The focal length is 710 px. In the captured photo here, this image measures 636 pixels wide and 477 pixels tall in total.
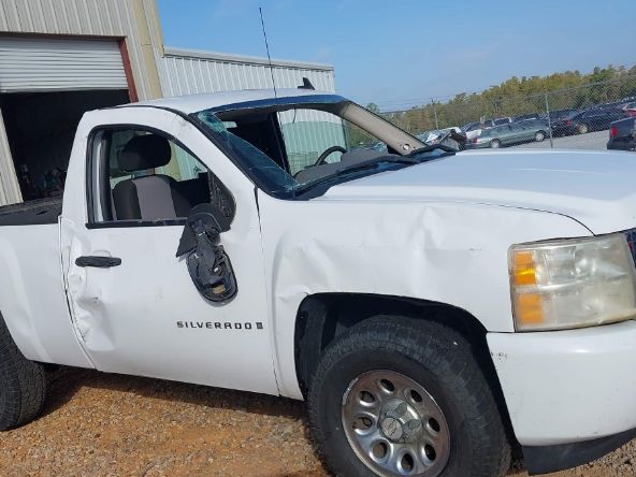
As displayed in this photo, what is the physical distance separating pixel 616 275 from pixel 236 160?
1.74m

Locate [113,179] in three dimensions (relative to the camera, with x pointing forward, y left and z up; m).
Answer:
(3.98, 1.16, 0.33)

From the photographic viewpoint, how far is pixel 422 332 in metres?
2.85

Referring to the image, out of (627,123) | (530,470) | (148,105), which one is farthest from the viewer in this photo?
(627,123)

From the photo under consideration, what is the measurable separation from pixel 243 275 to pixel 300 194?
1.50 ft

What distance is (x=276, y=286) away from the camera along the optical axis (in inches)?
125

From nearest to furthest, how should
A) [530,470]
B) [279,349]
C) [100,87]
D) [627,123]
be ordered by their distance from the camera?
1. [530,470]
2. [279,349]
3. [627,123]
4. [100,87]

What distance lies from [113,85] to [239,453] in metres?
13.5

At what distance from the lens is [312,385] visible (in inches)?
124

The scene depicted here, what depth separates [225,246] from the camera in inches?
131

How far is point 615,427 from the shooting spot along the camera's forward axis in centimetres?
258

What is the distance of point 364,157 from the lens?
4108 millimetres

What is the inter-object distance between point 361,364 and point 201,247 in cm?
95

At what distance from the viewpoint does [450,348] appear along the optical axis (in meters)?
2.79

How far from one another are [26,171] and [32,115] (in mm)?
1932

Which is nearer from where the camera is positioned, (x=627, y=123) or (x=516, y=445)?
(x=516, y=445)

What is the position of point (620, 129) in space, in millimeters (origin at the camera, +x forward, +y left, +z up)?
(12090, -4985, 1791)

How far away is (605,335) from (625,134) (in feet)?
33.6

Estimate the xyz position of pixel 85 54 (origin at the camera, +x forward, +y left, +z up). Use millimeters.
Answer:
(15174, 4995, 3949)

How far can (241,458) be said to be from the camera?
3.83 m

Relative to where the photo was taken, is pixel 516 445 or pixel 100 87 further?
pixel 100 87

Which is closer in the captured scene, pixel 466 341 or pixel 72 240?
pixel 466 341

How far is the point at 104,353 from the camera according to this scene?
3.89 metres
